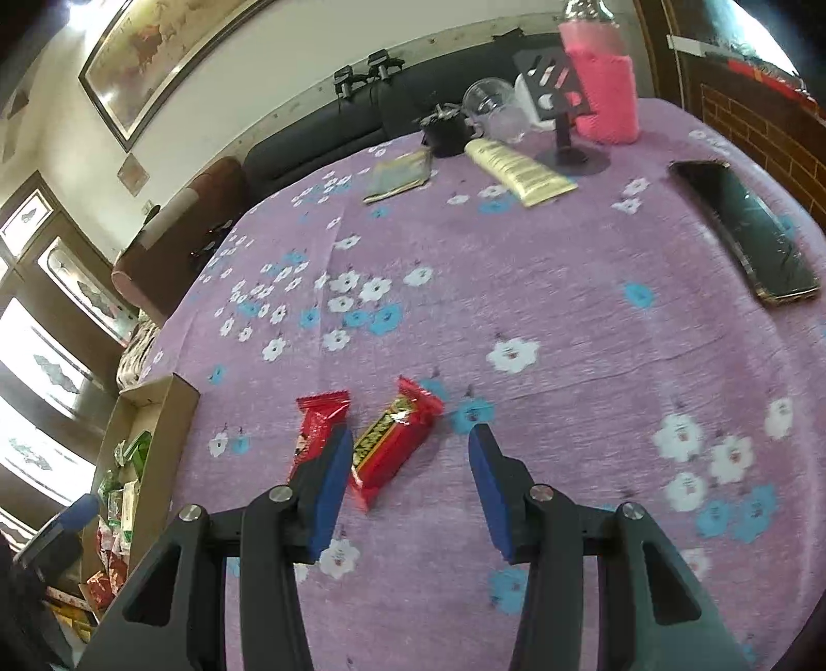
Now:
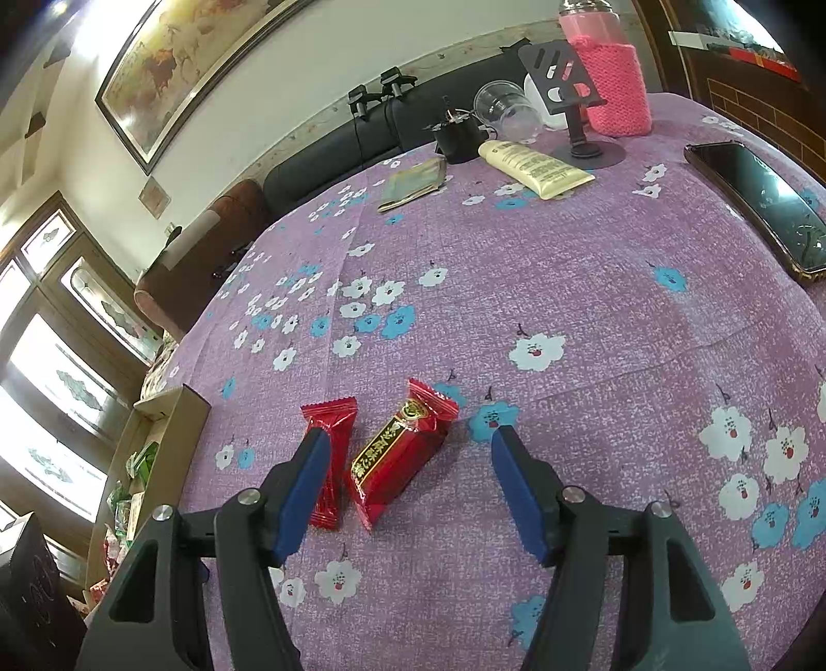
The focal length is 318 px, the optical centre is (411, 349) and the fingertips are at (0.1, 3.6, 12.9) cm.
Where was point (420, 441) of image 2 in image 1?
[409, 433]
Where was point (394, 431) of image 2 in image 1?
[386, 424]
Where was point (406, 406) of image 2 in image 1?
[397, 401]
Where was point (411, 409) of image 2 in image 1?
[401, 404]
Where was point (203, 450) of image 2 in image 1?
[194, 437]
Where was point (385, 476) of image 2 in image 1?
[379, 464]
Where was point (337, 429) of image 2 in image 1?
[332, 420]
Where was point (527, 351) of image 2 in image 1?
[504, 354]
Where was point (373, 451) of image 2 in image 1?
[368, 442]
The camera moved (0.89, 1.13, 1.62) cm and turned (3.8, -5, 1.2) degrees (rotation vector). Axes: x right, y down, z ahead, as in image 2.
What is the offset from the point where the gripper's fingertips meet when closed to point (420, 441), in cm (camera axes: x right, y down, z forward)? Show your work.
Same point in image 1: (409, 433)
Lens distortion: small
Corrected for the turn = (409, 433) rotated by (-3.8, 5, -1.2) degrees = (439, 456)
Shift in x = 439 - 420 = 19 px
Pixels from centre = 439 - 411 = 28 px
Depth = (focal length * move right - pixels from centre * move ahead) / shift = (318 * 0.89 - 28 * 1.62) / 19 = (283.02 - 45.36) / 19 = 237.66 / 19 = 12.5 cm
Right of the camera = (x - centre x) * depth / focal length = (420 - 411) * 12.5 / 318 = 0.4 cm
Down from the camera = (y - centre y) * depth / focal length = (441 - 349) * 12.5 / 318 = 3.6 cm
Offset = (right, down, depth) - fingertips = (0.4, 3.6, 12.5) - (0.1, 3.6, 12.9) = (0.3, 0.0, -0.4) cm
Would closing now pinch that exact spot? yes
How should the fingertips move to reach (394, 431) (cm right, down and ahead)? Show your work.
Same point in image 1: (386, 424)
Lens distortion: small
Corrected for the turn = (386, 424) rotated by (-3.8, 5, -1.2) degrees = (415, 447)
Shift in x = 415 - 394 = 21 px
Pixels from centre = 415 - 411 = 4 px
Depth = (focal length * move right - pixels from centre * move ahead) / shift = (318 * 0.89 - 4 * 1.62) / 21 = (283.02 - 6.48) / 21 = 276.54 / 21 = 13.2 cm
Right of the camera = (x - centre x) * depth / focal length = (394 - 411) * 13.2 / 318 = -0.7 cm
Down from the camera = (y - centre y) * depth / focal length = (431 - 349) * 13.2 / 318 = 3.4 cm
Offset = (right, down, depth) - fingertips = (-0.7, 3.4, 13.2) - (0.1, 3.6, 12.9) = (-0.8, -0.2, 0.3) cm
Would closing now pinch that exact spot? yes
